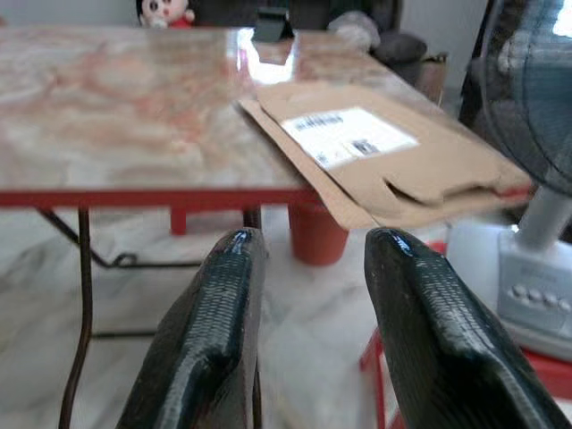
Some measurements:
If I'm looking through this camera, how far away is the spot at pixel (46,156) in centimeters? Digits only. 32.3
In this picture, how far from the camera is the spot at pixel (542,164) in centimeters? Digits only. 41.3
What's the range from the camera to the spot at pixel (164,191) in centimeters? Digits only. 29.3
For this image, determine the depth of the spot at pixel (496,111). (in centimeters) Digits only. 40.2
How far away from the viewer does the spot at pixel (542,20) sit in centimeters? Digits only. 34.8
I'd like to know how much farther the spot at pixel (111,107) is than the spot at pixel (197,186) from where the camera is. (in centimeters) Digits only. 13.6
In the actual world, the spot at pixel (496,111) is how far from the spot at pixel (542,20) in centimeters? Digits only. 9.1
